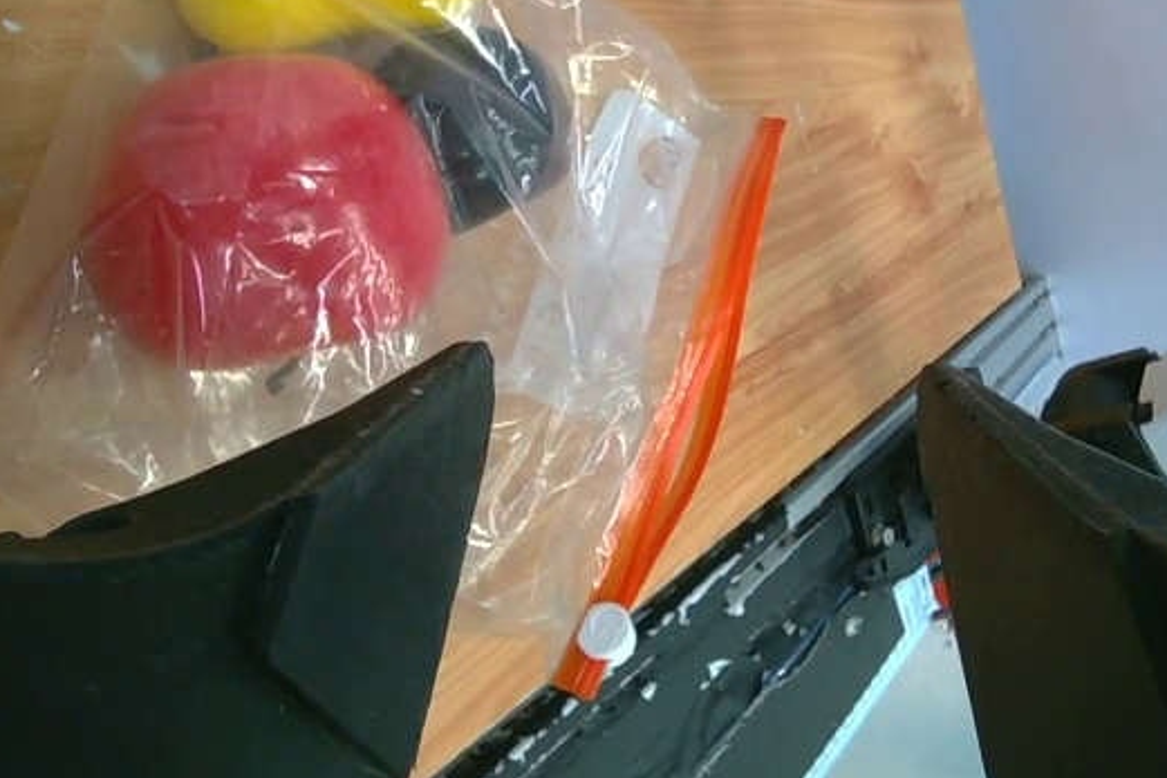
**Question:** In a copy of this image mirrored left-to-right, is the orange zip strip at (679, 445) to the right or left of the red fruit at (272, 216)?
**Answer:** left

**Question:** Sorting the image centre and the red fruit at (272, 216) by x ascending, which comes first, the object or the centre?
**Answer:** the object

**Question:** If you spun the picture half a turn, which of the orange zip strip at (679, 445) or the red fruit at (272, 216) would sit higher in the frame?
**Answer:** the orange zip strip

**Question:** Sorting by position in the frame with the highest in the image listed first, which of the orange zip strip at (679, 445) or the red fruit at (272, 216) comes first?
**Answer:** the red fruit

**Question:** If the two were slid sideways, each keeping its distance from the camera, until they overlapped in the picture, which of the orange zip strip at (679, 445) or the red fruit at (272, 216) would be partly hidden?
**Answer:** the orange zip strip

